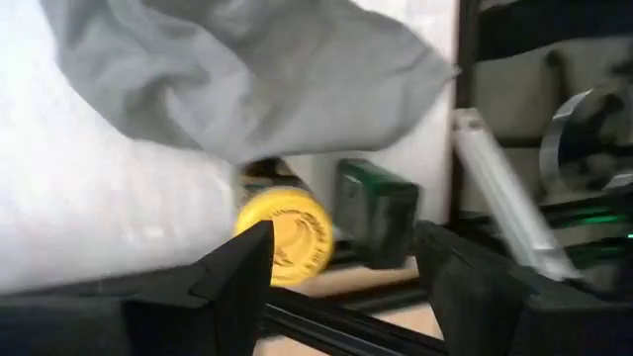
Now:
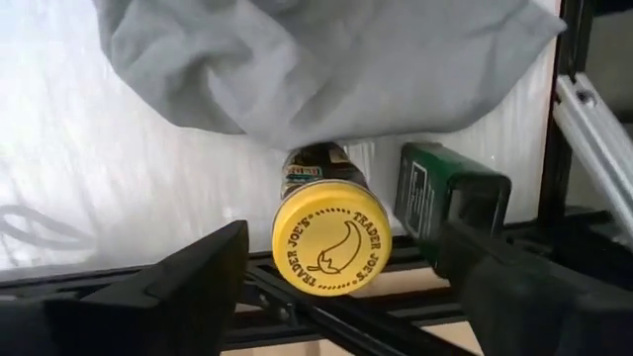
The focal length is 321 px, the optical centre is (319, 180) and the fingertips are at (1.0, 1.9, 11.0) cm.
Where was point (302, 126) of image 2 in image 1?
[254, 142]
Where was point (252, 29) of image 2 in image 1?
[210, 56]
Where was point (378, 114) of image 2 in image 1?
[320, 134]
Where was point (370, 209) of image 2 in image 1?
[317, 210]
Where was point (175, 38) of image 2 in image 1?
[137, 58]
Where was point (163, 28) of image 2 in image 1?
[125, 49]
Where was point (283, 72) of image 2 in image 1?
[238, 95]
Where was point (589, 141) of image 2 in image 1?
[479, 160]
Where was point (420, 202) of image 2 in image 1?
[354, 208]
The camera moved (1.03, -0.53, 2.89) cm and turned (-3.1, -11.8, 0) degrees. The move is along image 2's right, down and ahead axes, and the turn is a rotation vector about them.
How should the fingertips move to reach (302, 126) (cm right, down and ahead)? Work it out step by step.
In image 1: (254, 142)
Lens distortion: small
Without the rotation = (254, 142) rotated by (3.1, 11.8, 0) degrees = (321, 125)
Disparity in x = 321 - 302 = 19 px
Pixels from centre = 321 - 319 = 2 px
Depth = (focal length * move right - pixels from centre * move ahead) / disparity = (321 * 1.03 - 2 * 2.89) / 19 = (330.63 - 5.78) / 19 = 324.85 / 19 = 17.1 cm
Right of the camera = (x - centre x) * depth / focal length = (302 - 319) * 17.1 / 321 = -0.9 cm
Down from the camera = (y - centre y) * depth / focal length = (126 - 180) * 17.1 / 321 = -2.9 cm
Offset = (right, down, depth) - fingertips = (-0.9, -2.9, 17.1) - (1.0, 1.9, 11.0) = (-1.9, -4.8, 6.1) cm
Would closing now pinch that exact spot? no
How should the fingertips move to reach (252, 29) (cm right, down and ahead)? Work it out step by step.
In image 1: (210, 56)
Lens distortion: small
Without the rotation = (210, 56) rotated by (3.1, 11.8, 0) degrees = (278, 42)
Disparity in x = 278 - 252 = 26 px
Pixels from centre = 278 - 319 = -41 px
Depth = (focal length * move right - pixels from centre * move ahead) / disparity = (321 * 1.03 - (-41) * 2.89) / 26 = (330.63 - (-118.49)) / 26 = 449.12 / 26 = 17.3 cm
Right of the camera = (x - centre x) * depth / focal length = (252 - 319) * 17.3 / 321 = -3.6 cm
Down from the camera = (y - centre y) * depth / focal length = (29 - 180) * 17.3 / 321 = -8.1 cm
Offset = (right, down, depth) - fingertips = (-3.6, -8.1, 17.3) - (1.0, 1.9, 11.0) = (-4.6, -10.0, 6.3) cm
Would closing now pinch that exact spot? no
